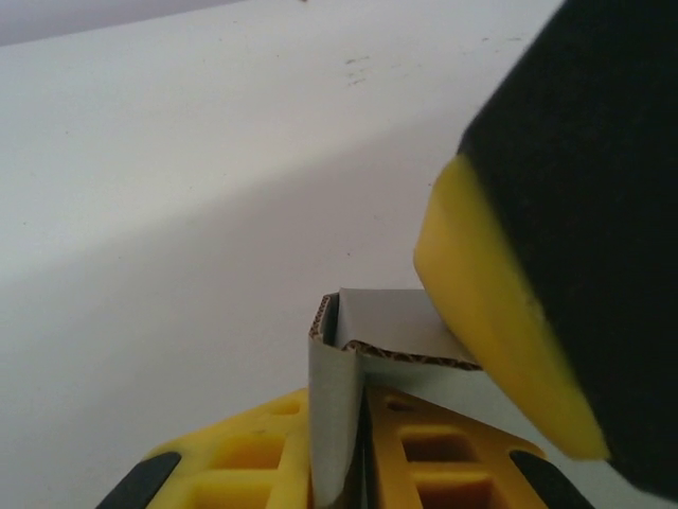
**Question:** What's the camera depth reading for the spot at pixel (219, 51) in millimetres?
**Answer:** 306 mm

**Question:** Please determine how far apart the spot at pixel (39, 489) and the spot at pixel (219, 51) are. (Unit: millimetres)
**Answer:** 286 mm

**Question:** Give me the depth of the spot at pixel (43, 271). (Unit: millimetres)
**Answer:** 173 mm

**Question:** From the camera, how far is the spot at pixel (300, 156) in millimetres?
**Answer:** 232 mm

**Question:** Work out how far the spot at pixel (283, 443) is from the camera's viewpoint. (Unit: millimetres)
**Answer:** 63 mm

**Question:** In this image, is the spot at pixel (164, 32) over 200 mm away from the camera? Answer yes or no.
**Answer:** yes

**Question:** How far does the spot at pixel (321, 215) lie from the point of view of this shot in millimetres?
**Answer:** 203 mm

